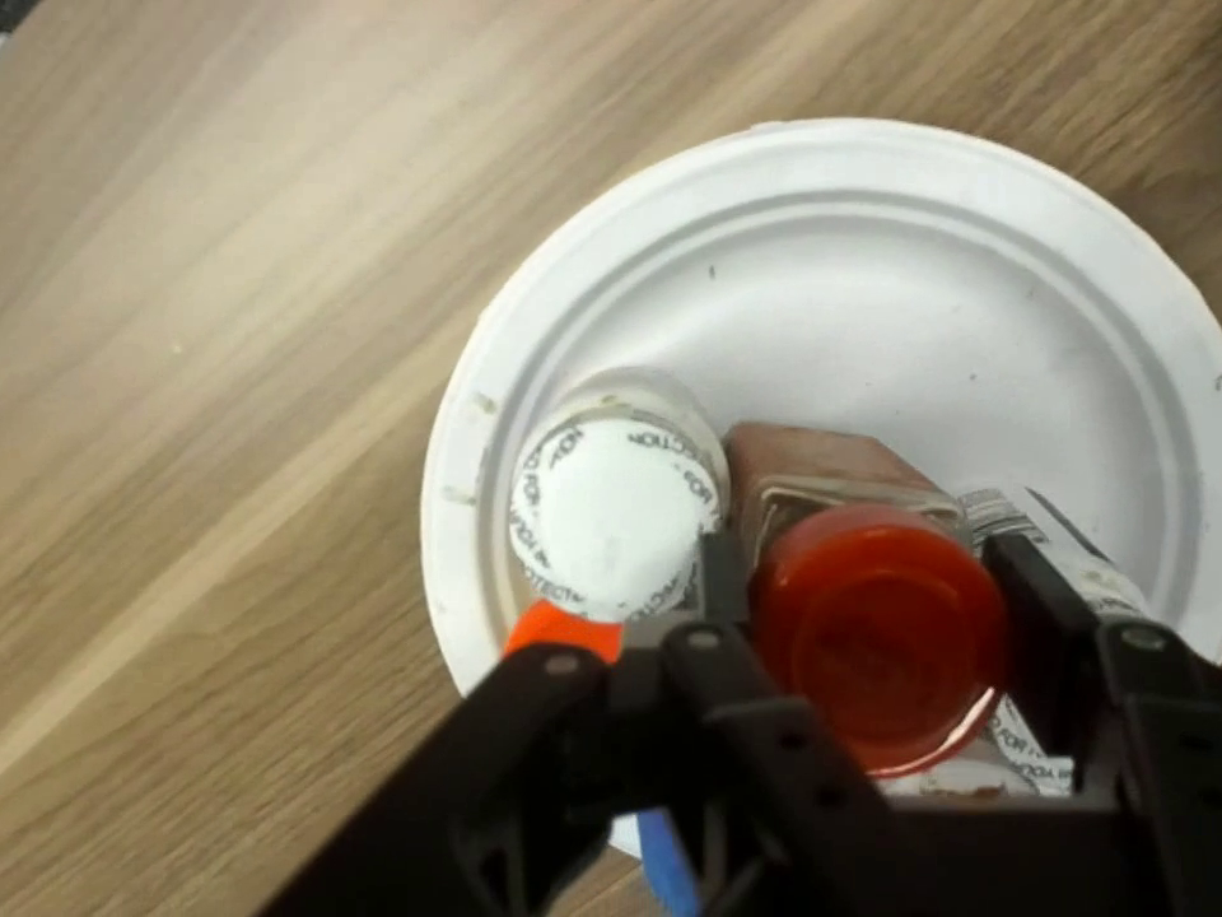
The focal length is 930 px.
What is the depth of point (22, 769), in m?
0.286
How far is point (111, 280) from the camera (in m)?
0.244
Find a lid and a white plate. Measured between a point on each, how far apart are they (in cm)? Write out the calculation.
Lid: pixel (876, 603), depth ≈ 14.9 cm
White plate: pixel (881, 284), depth ≈ 24.2 cm
Gap across the image ≈ 7.1 cm
Depth gap = 24.2 − 14.9 = 9.3 cm
Total distance = √(gap across the image² + depth gap²) = √(7.1² + 9.3²) = 11.7 cm
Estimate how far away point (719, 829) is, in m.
0.103
